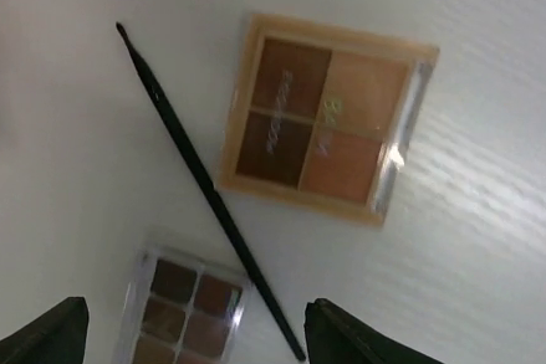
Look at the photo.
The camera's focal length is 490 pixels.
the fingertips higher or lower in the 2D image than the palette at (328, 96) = lower
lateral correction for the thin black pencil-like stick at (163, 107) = left
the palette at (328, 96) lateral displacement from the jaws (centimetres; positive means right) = +5.0
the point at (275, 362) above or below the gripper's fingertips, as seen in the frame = below
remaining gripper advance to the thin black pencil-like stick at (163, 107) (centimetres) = 9.2
